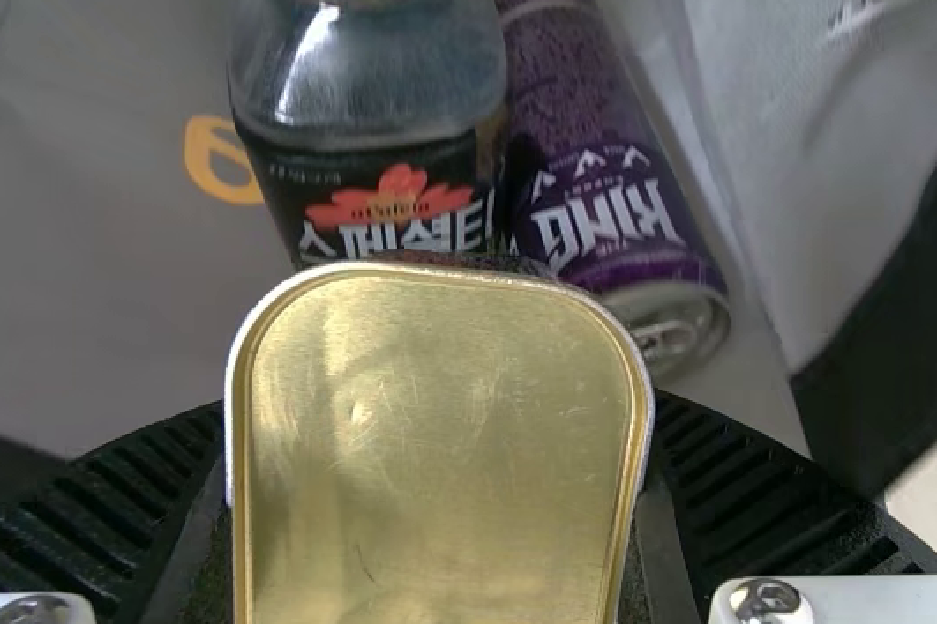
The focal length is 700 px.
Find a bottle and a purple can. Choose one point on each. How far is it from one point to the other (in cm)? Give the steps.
Bottle: pixel (366, 97), depth ≈ 15.5 cm
Purple can: pixel (604, 168), depth ≈ 19.2 cm
Gap in the image plane ≈ 6.0 cm
Depth gap = 19.2 - 15.5 = 3.7 cm
Distance = √(gap in the image plane² + depth gap²) = √(6.0² + 3.7²) = 7.0 cm
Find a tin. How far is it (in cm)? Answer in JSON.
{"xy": [436, 501], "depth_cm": 9.7}
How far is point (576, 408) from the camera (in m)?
0.094
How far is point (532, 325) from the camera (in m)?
0.092
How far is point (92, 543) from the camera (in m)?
0.079
